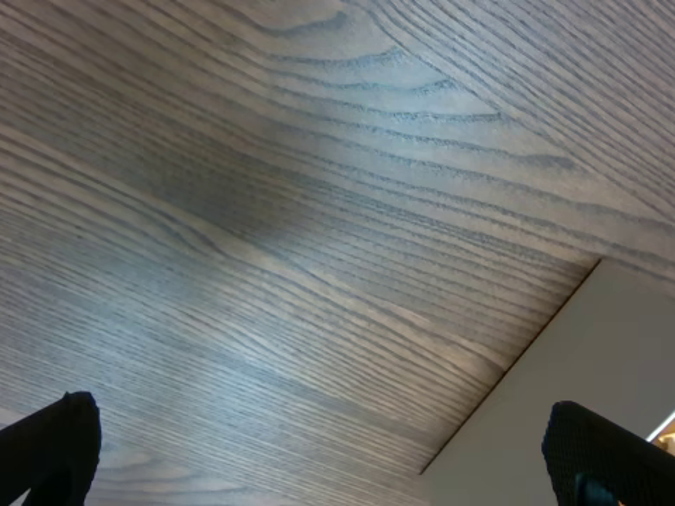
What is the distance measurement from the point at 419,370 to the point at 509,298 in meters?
0.07

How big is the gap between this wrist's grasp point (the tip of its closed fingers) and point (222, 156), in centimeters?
16.6

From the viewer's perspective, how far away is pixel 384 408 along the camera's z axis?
297 mm

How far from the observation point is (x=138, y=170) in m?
0.23

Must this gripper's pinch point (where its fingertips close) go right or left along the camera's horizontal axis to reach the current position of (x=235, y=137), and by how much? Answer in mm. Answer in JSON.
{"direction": "left", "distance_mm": 47}

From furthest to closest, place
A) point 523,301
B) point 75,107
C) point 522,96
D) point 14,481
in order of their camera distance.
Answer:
point 523,301 → point 522,96 → point 75,107 → point 14,481

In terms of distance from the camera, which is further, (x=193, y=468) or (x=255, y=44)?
(x=193, y=468)

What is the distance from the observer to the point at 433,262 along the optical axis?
0.866 ft

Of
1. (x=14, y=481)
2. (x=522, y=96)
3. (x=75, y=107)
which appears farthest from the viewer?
(x=522, y=96)

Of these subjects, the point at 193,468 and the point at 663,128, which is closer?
the point at 663,128

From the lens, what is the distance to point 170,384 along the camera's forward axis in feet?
0.89

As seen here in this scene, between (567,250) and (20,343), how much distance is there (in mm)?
319

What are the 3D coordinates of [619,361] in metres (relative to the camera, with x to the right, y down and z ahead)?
(0.142, 0.055, 0.232)

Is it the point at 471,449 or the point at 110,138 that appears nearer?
the point at 110,138

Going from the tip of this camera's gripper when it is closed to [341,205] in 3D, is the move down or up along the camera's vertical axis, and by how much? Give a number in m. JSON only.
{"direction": "up", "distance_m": 0.059}

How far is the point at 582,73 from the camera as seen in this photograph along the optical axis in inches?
9.32

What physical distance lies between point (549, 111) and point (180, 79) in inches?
7.37

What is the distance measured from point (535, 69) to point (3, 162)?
0.27 meters

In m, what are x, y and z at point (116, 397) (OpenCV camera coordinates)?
(-0.133, 0.087, 0.269)

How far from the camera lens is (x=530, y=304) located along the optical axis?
0.28 meters

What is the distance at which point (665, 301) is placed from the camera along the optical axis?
0.23 meters

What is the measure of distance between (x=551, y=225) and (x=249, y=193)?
17.2cm

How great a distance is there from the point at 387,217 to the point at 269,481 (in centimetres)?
19.8

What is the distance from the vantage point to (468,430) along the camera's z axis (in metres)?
0.31

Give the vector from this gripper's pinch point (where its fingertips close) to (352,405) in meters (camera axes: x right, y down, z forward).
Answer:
(0.013, 0.064, 0.198)

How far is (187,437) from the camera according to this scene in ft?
0.94

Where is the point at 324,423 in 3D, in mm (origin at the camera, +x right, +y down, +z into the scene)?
(-9, 111, 296)
